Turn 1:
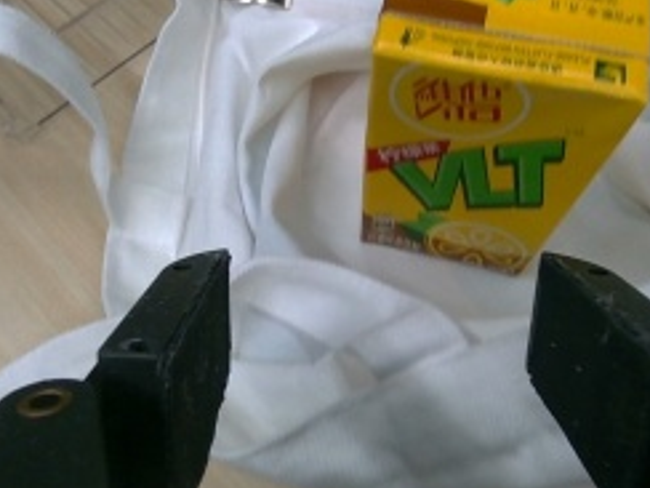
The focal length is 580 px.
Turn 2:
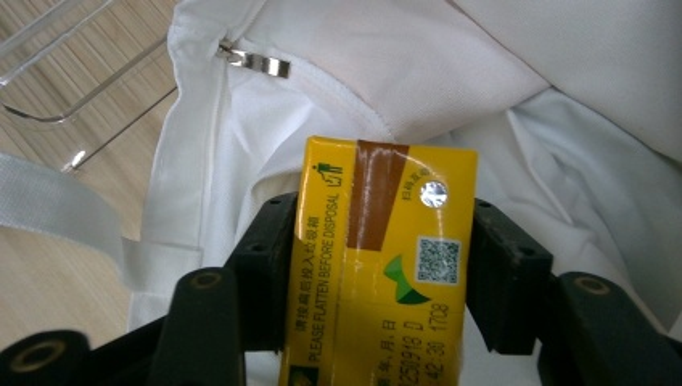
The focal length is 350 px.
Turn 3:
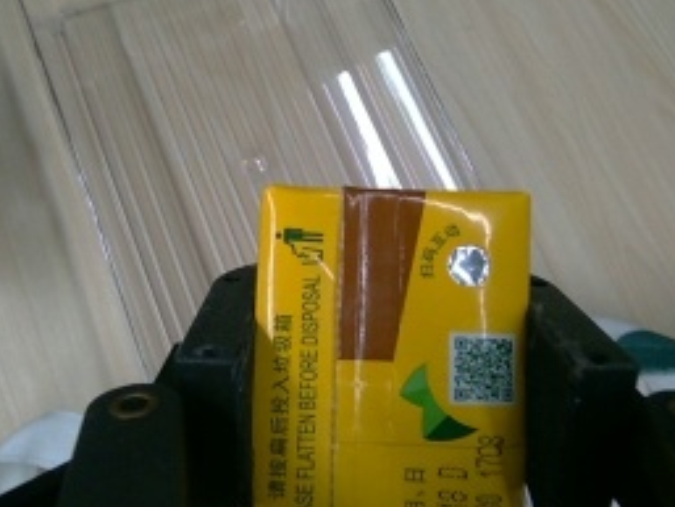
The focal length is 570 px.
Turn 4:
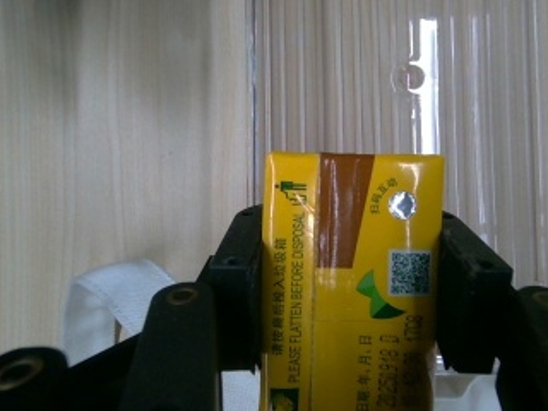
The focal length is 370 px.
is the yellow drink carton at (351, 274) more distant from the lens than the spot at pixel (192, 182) no
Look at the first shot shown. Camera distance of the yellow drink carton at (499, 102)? 5.5 inches
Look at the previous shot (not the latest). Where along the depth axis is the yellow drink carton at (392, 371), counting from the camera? 3.2 inches
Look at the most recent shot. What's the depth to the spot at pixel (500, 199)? 7.6 inches
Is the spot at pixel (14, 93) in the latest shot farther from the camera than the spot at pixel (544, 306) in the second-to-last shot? yes
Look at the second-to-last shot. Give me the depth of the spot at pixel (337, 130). 12.7 inches
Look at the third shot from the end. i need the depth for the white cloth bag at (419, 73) 5.9 inches
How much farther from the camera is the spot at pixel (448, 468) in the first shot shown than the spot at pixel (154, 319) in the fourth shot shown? 2.9 inches
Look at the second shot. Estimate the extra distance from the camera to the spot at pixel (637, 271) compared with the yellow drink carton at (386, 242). 3.4 inches
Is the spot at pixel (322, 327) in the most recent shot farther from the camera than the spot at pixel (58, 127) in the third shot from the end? no
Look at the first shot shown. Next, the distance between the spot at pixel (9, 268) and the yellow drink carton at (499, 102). 7.8 inches
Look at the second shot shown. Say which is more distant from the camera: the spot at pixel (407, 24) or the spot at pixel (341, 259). the spot at pixel (407, 24)
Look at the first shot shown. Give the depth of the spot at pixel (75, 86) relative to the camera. 7.5 inches
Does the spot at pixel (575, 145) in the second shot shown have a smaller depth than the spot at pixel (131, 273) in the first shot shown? yes
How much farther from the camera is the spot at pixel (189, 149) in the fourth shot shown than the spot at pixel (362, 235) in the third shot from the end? 4.9 inches
